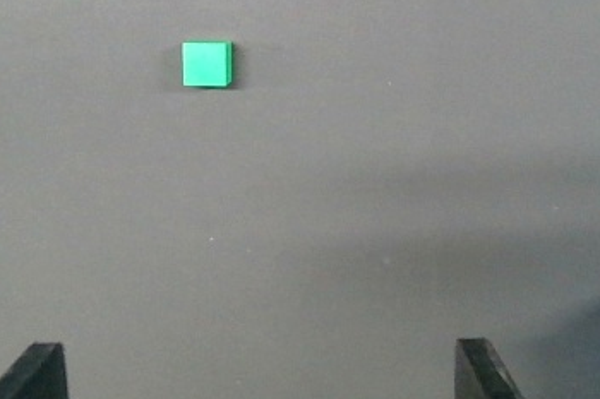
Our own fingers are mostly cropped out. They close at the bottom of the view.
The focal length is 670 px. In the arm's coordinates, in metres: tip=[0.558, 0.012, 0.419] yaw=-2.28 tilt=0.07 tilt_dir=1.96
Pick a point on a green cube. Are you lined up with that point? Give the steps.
Green cube: pixel (206, 59)
Where the gripper would land: (310, 130)
Gap right in the image ≈ -0.087 m
Gap up in the image ≈ 0.064 m
Image right, in the arm's axes = (cos(yaw), sin(yaw)) = (cos(-2.28), sin(-2.28)) = (-0.651, -0.759)
Image up, in the arm's axes = (-sin(yaw), cos(yaw)) = (0.759, -0.651)
Move = gap right × image right + gap up × image up = -0.087 × (-0.651, -0.759) + 0.064 × (0.759, -0.651) = (0.105, 0.024) m
Goal = tip + move = (0.558, 0.012) + (0.105, 0.024) = (0.663, 0.036) m
Distance to move = √(0.105² + 0.024²) = 0.108 m
Lined up (within 0.02 m)? 0.108 ≥ 0.02, so no
